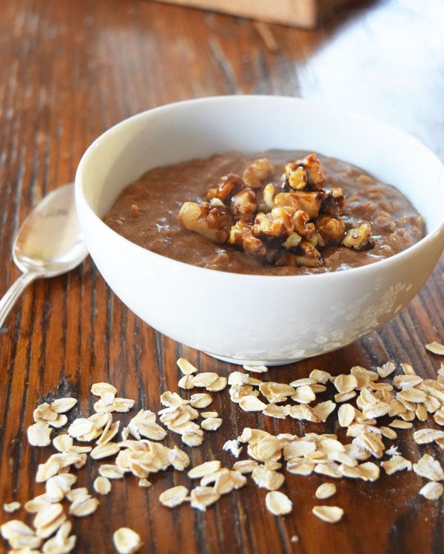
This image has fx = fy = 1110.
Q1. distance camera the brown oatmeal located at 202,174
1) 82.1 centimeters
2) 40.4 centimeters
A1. 2

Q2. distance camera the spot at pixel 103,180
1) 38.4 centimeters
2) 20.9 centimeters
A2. 1

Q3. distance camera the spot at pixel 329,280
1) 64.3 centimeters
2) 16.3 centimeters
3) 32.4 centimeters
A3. 3

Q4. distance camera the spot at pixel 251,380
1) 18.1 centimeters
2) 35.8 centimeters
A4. 2

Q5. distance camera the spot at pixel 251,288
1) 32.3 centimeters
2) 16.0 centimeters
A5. 1

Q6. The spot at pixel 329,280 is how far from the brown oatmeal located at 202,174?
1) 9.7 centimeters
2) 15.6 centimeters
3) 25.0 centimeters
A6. 1

